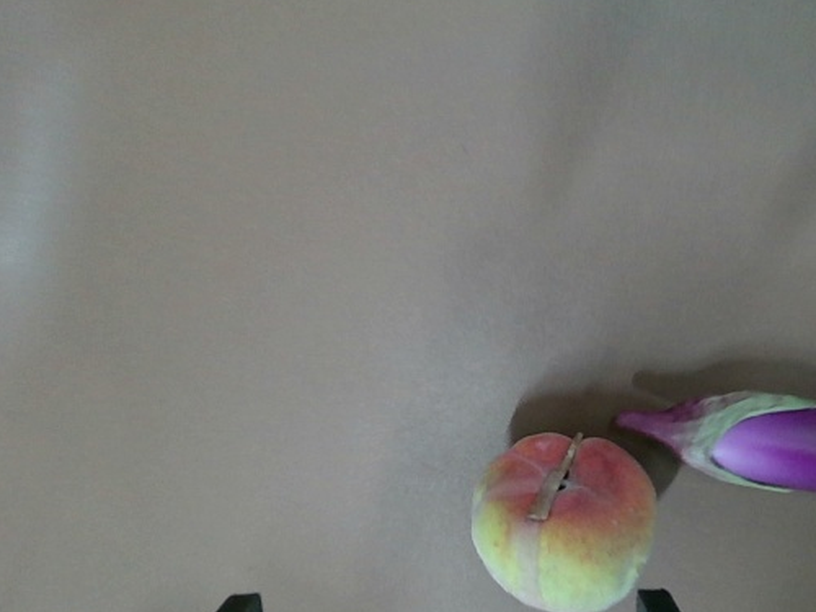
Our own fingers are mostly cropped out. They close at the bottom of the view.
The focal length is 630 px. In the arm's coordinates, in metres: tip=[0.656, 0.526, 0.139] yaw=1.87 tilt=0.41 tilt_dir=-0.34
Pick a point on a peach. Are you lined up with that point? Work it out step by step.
Peach: at (563, 508)
Spot straight below the gripper: (542, 379)
Error right in the image ≈ 0.018 m
Error up in the image ≈ -0.022 m
Image right, in the arm's axes = (cos(yaw), sin(yaw)) = (cos(1.87), sin(1.87)) = (-0.295, 0.956)
Image up, in the arm's axes = (-sin(yaw), cos(yaw)) = (-0.956, -0.295)
Move = error right * image right + error up * image up = 0.018 * (-0.295, 0.956) + (-0.022) * (-0.956, -0.295) = (0.016, 0.024) m
Target = tip + move = (0.656, 0.526) + (0.016, 0.024) = (0.672, 0.550) m
Distance to move = sqrt(0.016^2 + 0.024^2) = 0.029 m
Lined up (within 0.02 m)? 0.029 >= 0.02, so no
